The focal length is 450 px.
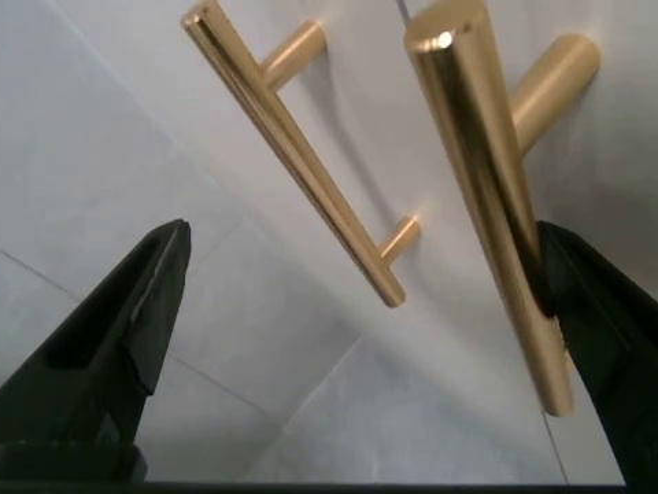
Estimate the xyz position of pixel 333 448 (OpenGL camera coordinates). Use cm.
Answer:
(0.8, -34.0, -76.0)

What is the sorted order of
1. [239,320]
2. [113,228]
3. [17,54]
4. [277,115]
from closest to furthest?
1. [277,115]
2. [17,54]
3. [113,228]
4. [239,320]

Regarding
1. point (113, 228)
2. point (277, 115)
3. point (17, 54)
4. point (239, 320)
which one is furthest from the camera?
point (239, 320)

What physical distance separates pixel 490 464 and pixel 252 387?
1.238ft

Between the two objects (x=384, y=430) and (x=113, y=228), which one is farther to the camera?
(x=384, y=430)

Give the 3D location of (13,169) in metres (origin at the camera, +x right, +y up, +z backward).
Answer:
(-0.299, 0.073, -0.422)

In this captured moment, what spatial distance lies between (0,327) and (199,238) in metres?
0.23

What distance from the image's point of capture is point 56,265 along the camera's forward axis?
48.5 cm

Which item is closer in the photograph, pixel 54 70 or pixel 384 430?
pixel 54 70

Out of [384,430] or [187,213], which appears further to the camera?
[384,430]

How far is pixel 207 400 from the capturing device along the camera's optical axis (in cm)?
69.6

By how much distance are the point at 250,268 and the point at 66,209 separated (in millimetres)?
234

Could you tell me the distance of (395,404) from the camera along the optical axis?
74.9cm

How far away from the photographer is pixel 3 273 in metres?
0.46

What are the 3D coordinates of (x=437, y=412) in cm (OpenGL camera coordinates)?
(17.2, -26.1, -70.9)

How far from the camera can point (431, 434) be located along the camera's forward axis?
2.284ft

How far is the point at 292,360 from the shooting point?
2.527ft

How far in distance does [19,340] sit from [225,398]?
1.032 feet

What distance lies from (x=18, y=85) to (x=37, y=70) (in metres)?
0.02

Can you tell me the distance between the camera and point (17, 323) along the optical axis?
0.49m

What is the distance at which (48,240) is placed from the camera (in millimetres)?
475

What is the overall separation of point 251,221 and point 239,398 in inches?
12.56

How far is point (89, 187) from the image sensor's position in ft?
1.52
